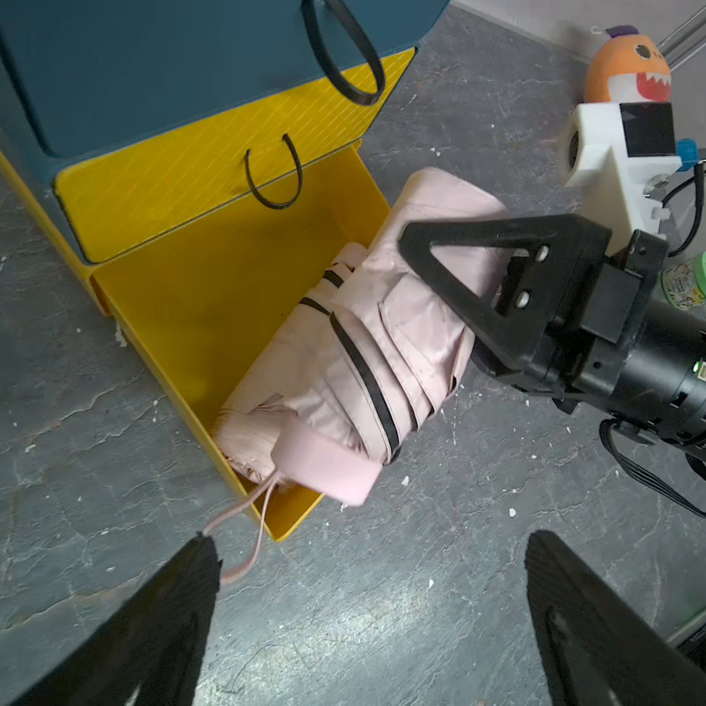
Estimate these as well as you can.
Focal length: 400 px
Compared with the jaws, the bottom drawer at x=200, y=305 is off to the left.
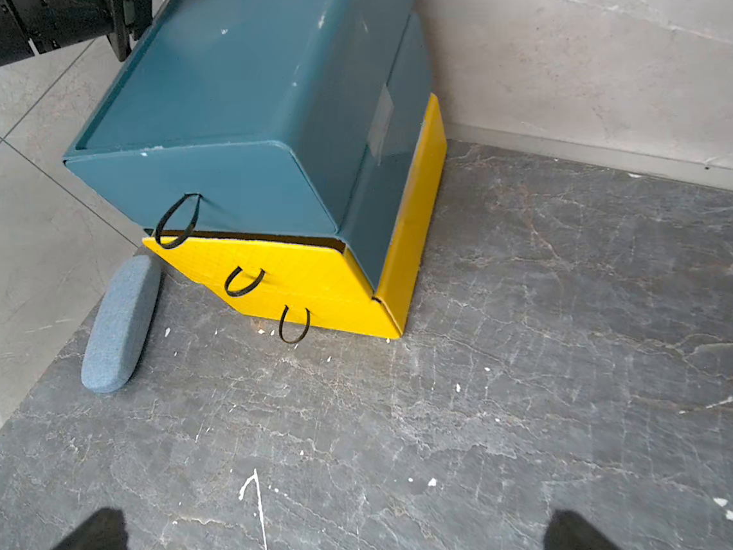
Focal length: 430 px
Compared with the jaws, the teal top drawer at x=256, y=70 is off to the left.
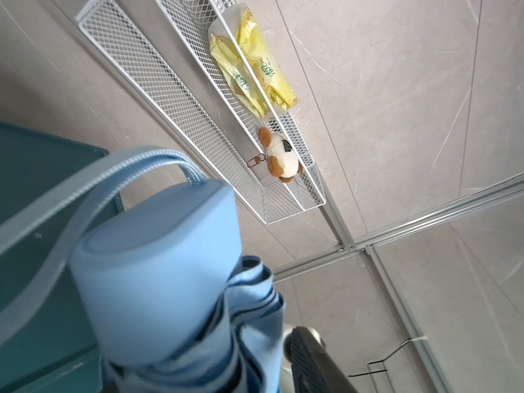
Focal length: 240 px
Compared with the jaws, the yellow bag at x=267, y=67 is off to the right.
